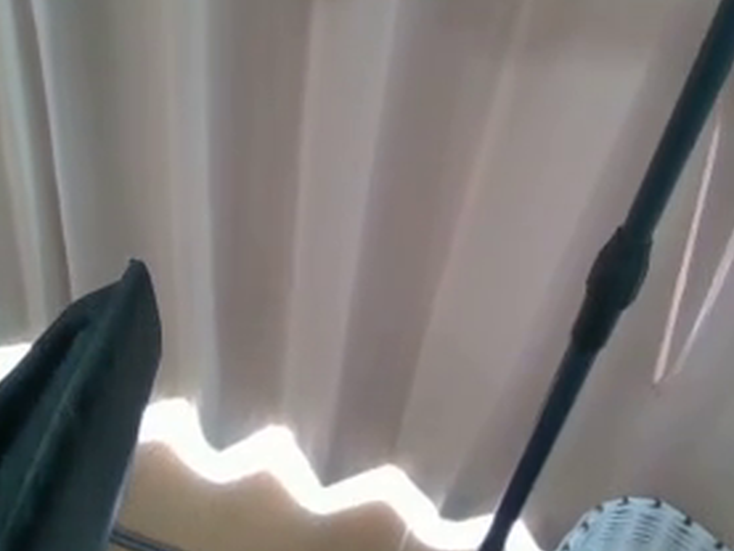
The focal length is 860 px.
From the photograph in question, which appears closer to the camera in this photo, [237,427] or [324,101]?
[324,101]

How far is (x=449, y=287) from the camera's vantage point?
94.1 cm

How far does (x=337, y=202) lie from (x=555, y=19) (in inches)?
11.23

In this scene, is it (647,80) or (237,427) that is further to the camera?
(237,427)

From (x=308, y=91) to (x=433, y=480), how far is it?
0.57 m

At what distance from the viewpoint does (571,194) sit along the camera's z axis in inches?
32.59

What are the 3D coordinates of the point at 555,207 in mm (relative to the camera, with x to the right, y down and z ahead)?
(186, -65, 841)

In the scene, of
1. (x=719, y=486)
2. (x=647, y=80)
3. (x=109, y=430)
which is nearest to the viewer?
(x=109, y=430)

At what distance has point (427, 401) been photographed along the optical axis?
106.7 centimetres

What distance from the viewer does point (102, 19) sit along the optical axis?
81.7cm

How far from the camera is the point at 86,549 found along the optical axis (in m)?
0.14

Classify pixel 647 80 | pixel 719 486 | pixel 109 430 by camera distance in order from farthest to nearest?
pixel 719 486 → pixel 647 80 → pixel 109 430

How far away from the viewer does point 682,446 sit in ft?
3.40

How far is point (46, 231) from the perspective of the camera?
995mm

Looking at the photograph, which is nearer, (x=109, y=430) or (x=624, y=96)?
(x=109, y=430)

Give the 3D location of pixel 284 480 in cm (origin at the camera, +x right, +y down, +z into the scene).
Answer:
(-10.6, 27.1, 112.0)

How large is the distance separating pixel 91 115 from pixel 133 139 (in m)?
0.05

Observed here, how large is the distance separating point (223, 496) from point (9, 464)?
3.285 ft

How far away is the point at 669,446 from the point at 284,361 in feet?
1.61

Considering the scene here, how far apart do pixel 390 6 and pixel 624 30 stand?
0.19m

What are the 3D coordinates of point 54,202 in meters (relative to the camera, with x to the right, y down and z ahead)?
(-0.340, -0.078, 0.968)

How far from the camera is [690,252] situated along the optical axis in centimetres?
84.3

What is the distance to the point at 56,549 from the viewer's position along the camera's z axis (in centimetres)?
13.2
